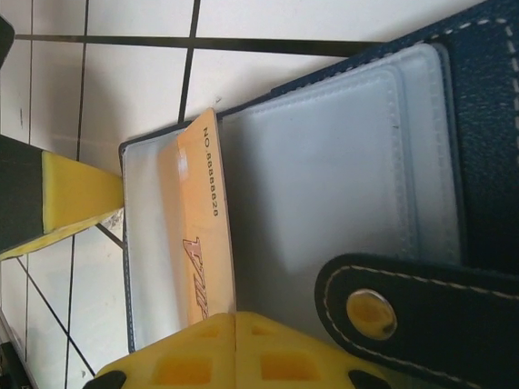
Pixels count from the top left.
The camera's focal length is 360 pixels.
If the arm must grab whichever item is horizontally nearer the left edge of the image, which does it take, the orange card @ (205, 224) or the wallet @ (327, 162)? the orange card
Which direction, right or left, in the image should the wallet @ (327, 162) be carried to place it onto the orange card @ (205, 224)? left
